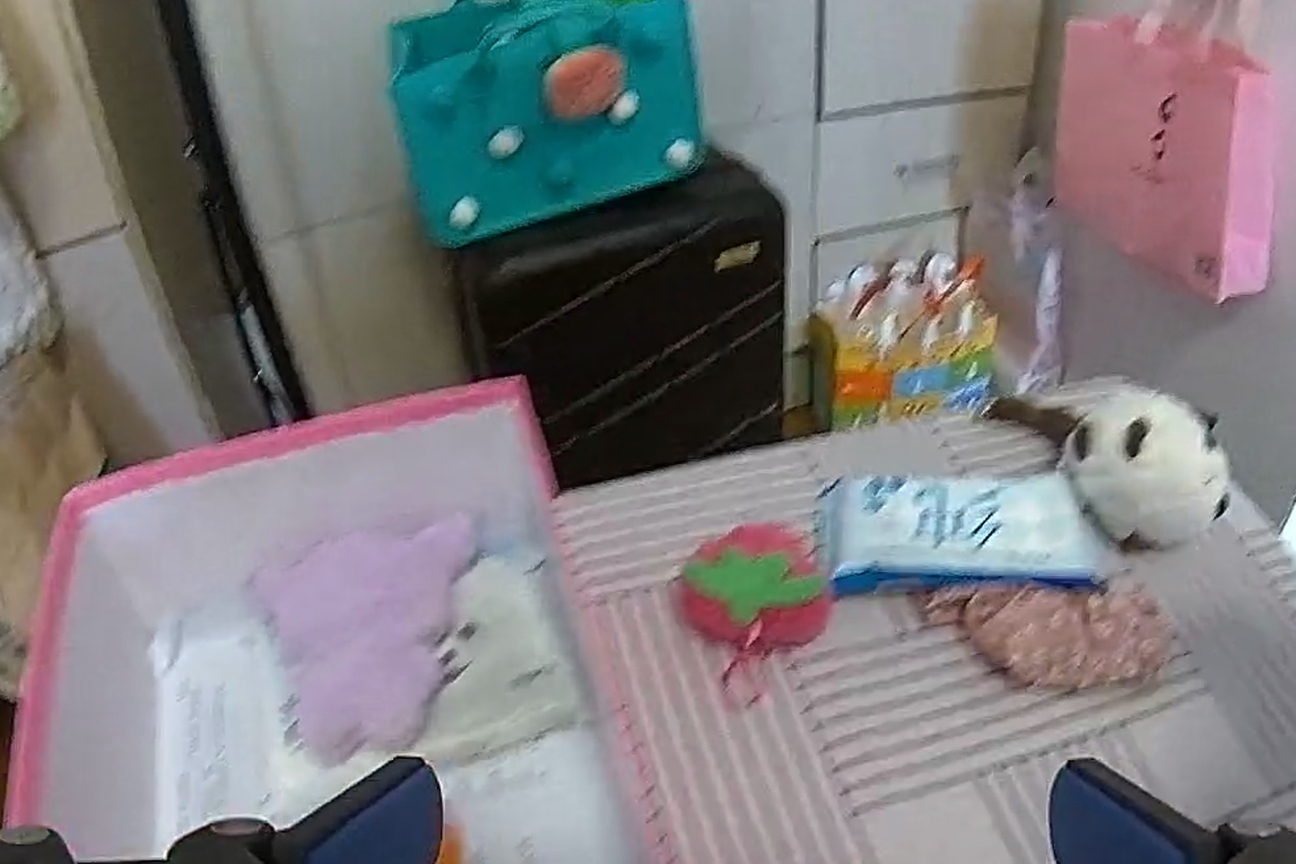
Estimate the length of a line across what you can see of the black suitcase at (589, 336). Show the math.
Actual size ~ 33.6 cm
Edges: (472, 367), (784, 287)
Size in the image = sqrt((784 - 472)**2 + (367 - 287)**2) = 322 px
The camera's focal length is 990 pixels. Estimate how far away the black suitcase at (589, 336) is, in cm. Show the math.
Depth = focal length * actual size / size in the image = 990 * 33.6 / 322 = 103.3 cm
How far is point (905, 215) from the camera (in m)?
1.288
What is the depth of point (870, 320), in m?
1.302
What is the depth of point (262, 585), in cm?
38.2
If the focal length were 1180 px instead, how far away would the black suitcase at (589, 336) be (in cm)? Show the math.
Depth = focal length * actual size / size in the image = 1180 * 33.6 / 322 = 123.1 cm
